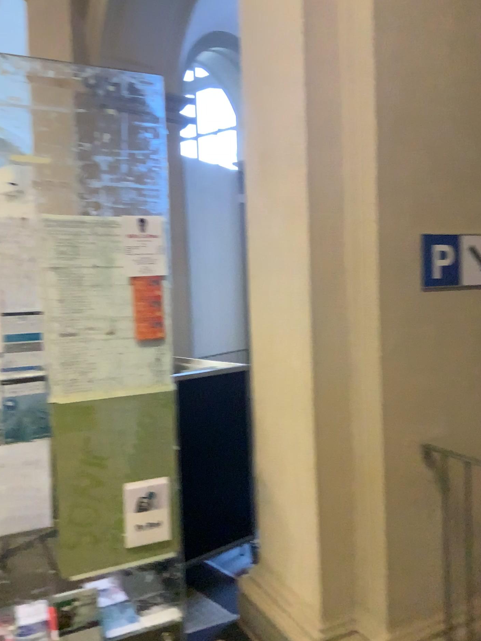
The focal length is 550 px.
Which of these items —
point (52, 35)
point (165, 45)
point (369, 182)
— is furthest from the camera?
point (165, 45)

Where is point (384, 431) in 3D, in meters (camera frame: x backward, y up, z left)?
(-2.12, -0.43, -0.56)

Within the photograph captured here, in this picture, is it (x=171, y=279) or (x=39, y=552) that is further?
(x=171, y=279)

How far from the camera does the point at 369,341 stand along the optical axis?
2207 millimetres

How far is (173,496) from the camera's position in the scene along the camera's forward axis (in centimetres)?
201

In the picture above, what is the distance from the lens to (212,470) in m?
3.05

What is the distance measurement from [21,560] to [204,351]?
1.77 m

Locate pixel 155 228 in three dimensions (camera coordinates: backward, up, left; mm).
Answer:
(-1917, 323, 298)

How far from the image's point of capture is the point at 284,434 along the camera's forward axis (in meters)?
2.44

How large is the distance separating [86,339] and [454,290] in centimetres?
145

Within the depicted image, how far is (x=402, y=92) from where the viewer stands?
2083 mm

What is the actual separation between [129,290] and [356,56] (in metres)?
1.25

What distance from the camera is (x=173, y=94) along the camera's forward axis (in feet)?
14.5

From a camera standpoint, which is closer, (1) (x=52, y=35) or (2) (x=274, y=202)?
(2) (x=274, y=202)

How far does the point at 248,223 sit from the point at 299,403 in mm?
814

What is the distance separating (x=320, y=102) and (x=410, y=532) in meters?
1.72

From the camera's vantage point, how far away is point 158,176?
1930 mm

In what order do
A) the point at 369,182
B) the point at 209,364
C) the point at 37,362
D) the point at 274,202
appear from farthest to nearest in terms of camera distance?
the point at 209,364, the point at 274,202, the point at 369,182, the point at 37,362

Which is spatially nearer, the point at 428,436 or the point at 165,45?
the point at 428,436

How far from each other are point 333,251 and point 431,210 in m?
0.42

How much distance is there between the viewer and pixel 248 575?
2749 mm

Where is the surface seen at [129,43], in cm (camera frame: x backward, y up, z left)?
(-406, 206, 82)

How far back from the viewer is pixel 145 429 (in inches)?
77.7
